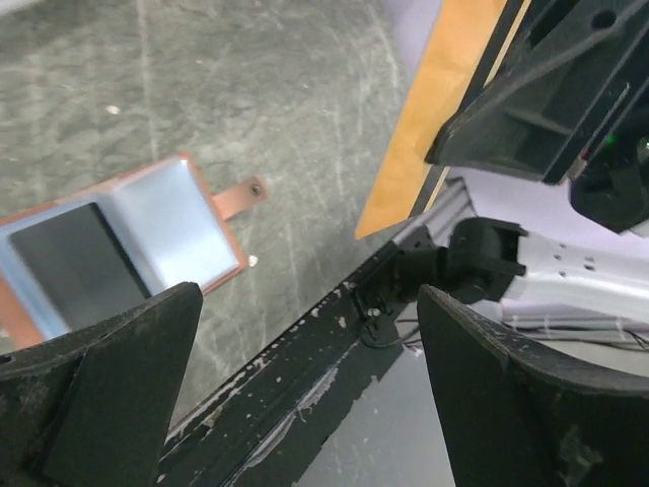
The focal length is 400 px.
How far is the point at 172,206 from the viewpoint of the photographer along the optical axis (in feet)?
0.950

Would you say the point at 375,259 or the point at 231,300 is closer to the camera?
the point at 231,300

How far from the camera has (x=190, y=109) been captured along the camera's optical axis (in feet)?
1.096

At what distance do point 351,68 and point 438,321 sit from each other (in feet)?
1.536

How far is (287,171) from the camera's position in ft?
1.328

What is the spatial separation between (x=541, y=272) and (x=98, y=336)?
1.298 ft

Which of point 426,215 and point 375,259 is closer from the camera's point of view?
point 375,259

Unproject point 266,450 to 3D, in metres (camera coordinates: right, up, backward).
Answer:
(-0.048, -0.171, -0.329)

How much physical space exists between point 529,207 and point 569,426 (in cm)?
68.9

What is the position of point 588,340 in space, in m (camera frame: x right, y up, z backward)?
(0.450, -0.160, -0.666)

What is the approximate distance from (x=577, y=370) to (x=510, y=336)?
24 millimetres

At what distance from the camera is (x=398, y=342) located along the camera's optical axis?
489 mm

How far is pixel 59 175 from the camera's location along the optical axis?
10.04 inches

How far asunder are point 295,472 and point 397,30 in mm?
669

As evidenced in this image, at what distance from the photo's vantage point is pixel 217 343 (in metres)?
0.318

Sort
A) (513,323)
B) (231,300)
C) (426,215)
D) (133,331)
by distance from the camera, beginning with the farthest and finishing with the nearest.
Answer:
(513,323) → (426,215) → (231,300) → (133,331)

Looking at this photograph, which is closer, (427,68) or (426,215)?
(427,68)

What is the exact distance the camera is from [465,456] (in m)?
0.104

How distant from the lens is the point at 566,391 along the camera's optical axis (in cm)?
6.3

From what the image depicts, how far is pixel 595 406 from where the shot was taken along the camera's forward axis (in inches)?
2.23

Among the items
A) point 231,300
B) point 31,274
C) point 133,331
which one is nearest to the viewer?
point 133,331

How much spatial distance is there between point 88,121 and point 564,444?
1.033 feet

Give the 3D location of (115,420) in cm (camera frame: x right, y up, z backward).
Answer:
(-4.9, -4.1, -9.2)
